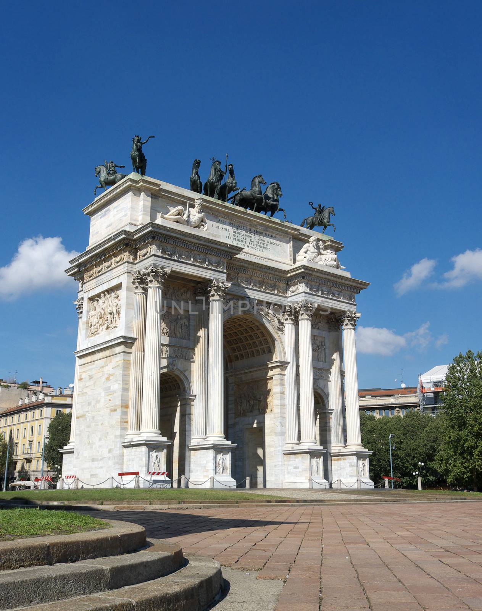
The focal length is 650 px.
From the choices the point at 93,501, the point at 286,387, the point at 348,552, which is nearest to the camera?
the point at 348,552

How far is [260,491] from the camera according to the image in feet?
111

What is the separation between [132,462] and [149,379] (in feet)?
14.7

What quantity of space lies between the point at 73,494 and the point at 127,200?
20876 millimetres

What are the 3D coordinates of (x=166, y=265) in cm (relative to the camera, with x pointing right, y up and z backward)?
(-429, 230, -3734)

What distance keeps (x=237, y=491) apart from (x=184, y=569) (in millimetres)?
25045

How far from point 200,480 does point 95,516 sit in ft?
70.1

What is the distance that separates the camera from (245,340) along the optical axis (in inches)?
1858

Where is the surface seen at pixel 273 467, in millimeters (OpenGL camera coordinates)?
(2170, -10865, -43375)

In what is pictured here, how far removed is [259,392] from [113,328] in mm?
12614

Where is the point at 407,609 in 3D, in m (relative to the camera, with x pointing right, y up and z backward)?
(1.64, -2.99, -6.38)

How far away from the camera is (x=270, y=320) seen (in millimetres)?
45031

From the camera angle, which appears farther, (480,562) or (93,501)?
(93,501)

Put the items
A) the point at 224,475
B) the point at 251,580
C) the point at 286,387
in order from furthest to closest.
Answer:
the point at 286,387 > the point at 224,475 > the point at 251,580

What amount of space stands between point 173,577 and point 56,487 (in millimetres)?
41632

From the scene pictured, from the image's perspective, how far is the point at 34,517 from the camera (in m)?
7.25

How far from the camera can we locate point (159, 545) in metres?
7.85

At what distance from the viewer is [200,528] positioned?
1444 centimetres

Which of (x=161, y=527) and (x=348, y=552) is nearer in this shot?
(x=348, y=552)

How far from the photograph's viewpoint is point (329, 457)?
46469 mm

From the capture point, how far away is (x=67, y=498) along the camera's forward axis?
23.7 metres

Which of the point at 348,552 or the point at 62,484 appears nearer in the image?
the point at 348,552

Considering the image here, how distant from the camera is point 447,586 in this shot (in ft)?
24.7
